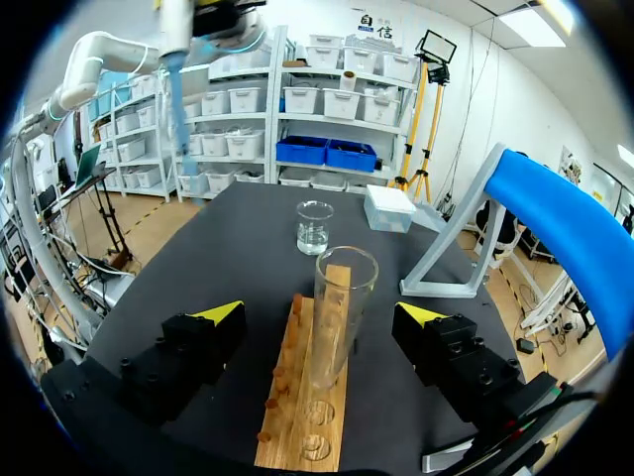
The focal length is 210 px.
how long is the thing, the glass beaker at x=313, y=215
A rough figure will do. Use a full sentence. The length of the glass beaker at x=313, y=215 is about 10 cm.
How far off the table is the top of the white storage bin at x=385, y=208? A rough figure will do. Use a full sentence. The top of the white storage bin at x=385, y=208 is 6 cm above the table.
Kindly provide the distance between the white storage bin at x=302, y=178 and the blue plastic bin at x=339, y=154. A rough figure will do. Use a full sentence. The Euclidean distance from the white storage bin at x=302, y=178 to the blue plastic bin at x=339, y=154 measures 51 cm.
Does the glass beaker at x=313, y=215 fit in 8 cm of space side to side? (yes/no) yes
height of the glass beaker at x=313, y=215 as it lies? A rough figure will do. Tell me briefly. The glass beaker at x=313, y=215 rises 8 cm from the table.
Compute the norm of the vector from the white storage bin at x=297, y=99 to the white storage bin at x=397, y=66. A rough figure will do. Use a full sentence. The straight-line distance between the white storage bin at x=297, y=99 and the white storage bin at x=397, y=66 is 88 cm.
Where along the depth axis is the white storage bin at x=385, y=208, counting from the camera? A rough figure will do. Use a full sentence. From where the picture was taken, the white storage bin at x=385, y=208 is about 46 cm away.
